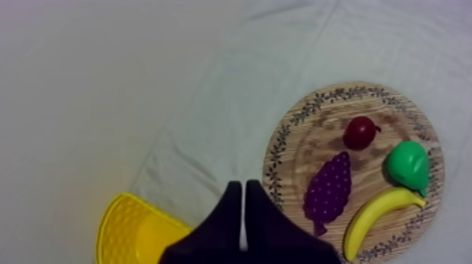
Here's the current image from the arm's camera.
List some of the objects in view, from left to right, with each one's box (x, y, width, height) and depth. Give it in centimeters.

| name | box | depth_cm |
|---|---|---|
| yellow plastic basket | [96, 193, 94, 71] | 53.7 |
| round wooden plate | [263, 82, 181, 181] | 47.7 |
| purple toy grapes | [303, 152, 49, 83] | 39.2 |
| yellow toy banana | [343, 187, 83, 74] | 36.5 |
| red toy cherry | [343, 116, 38, 34] | 40.4 |
| green toy fruit | [387, 141, 42, 56] | 34.8 |

